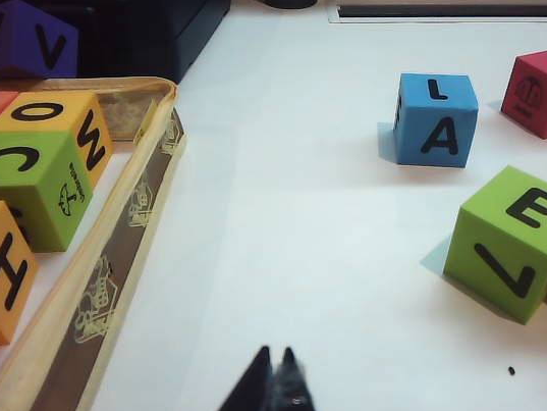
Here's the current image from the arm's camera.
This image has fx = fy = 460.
(1) If the robot turned its wrist camera as little as possible so that the shallow box at (118, 240) ended up dead centre, would it turn left or right?
(A) right
(B) left
Solution: B
(2) Which border of the image, left or right, is nearer to the shallow box at (118, 240)?
(A) right
(B) left
Solution: B
